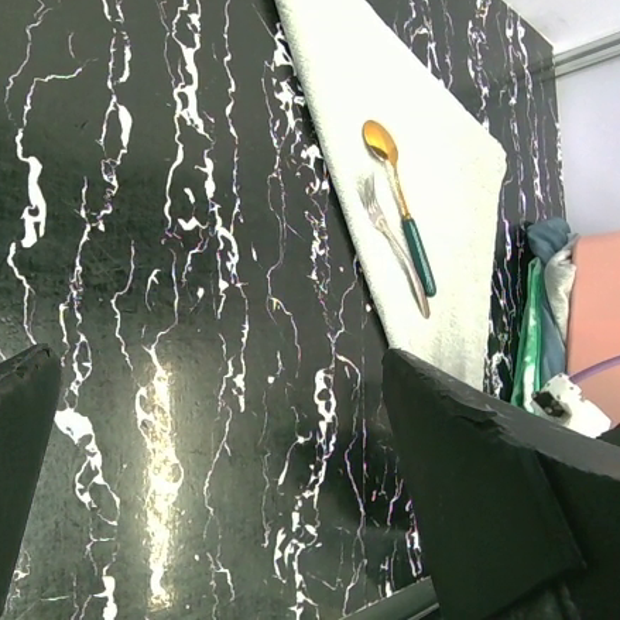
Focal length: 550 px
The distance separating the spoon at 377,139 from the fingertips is 43.0 centimeters.
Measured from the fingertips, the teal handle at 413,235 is 43.8 centimeters away.
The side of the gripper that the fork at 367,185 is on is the right.
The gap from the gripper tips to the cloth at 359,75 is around 44.4 centimeters.
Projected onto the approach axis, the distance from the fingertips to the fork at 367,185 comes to 32.1 centimeters.
